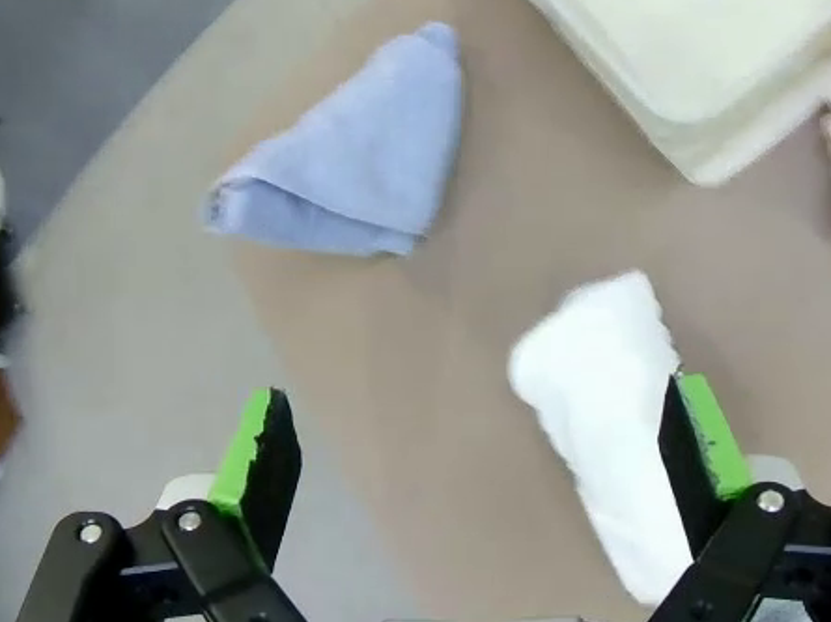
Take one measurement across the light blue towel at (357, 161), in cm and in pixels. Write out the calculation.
Physical span: about 13.3 cm
Edge pixels: (314, 107), (417, 238)
Apparent span = sqrt((417 - 314)^2 + (238 - 107)^2) = 167 px
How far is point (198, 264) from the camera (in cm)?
180.9
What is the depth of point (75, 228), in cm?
208.8
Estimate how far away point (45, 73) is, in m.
2.323
